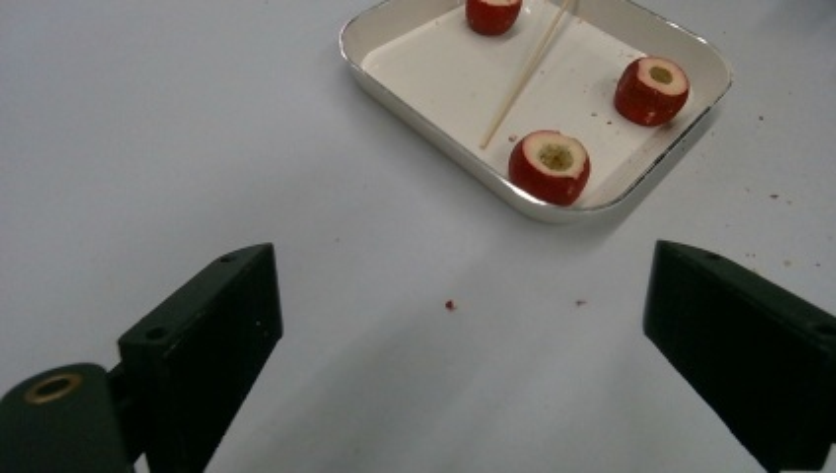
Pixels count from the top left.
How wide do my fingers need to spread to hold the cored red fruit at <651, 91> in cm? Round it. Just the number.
3
